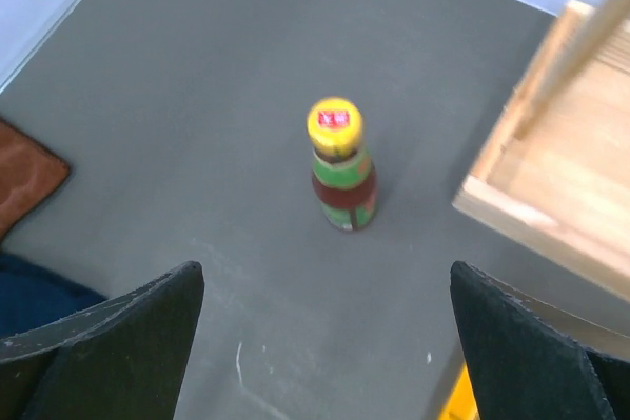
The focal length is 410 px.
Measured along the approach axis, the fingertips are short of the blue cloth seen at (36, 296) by 5 inches.
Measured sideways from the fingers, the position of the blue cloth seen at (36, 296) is 11 inches left.
